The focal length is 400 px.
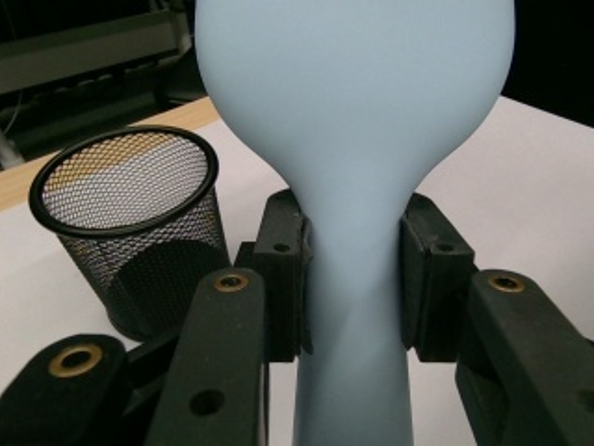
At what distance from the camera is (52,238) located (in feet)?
1.045

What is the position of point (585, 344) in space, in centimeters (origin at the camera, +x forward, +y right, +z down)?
(5.6, 4.2, 1.8)

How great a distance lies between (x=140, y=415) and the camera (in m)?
0.062

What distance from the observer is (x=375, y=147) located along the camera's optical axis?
0.088 meters

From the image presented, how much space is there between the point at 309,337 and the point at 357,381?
0.049ft

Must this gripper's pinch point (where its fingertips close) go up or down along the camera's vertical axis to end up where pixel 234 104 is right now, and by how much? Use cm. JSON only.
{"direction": "up", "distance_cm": 3.2}

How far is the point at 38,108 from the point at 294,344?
212.1 centimetres

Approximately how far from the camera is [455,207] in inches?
13.00

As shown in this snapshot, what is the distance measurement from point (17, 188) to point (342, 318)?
415 mm

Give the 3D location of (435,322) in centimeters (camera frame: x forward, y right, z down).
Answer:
(8.2, 2.9, 2.1)

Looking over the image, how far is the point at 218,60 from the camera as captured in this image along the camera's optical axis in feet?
0.327

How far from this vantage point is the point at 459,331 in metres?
0.081

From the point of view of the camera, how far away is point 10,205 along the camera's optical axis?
0.378 m

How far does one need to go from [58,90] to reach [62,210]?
2.034 metres

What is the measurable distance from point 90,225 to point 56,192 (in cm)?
3.0

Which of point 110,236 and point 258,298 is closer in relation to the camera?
point 258,298

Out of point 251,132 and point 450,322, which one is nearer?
point 450,322

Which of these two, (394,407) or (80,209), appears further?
(80,209)

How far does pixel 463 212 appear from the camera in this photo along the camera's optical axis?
1.066ft

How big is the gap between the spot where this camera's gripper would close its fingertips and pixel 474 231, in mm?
234

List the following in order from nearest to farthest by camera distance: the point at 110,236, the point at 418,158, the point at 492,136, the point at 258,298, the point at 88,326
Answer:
the point at 258,298, the point at 418,158, the point at 110,236, the point at 88,326, the point at 492,136

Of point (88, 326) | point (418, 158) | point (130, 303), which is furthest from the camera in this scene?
point (88, 326)

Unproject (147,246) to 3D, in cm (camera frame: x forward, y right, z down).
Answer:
(19.2, -6.9, 1.1)

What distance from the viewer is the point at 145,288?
0.698 ft

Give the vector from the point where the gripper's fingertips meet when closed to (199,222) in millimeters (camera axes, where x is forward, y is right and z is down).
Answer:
(95, -65, -3)

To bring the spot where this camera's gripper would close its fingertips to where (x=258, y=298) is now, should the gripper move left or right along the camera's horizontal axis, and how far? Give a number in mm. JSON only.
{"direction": "left", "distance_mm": 23}

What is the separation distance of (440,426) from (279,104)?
0.190m
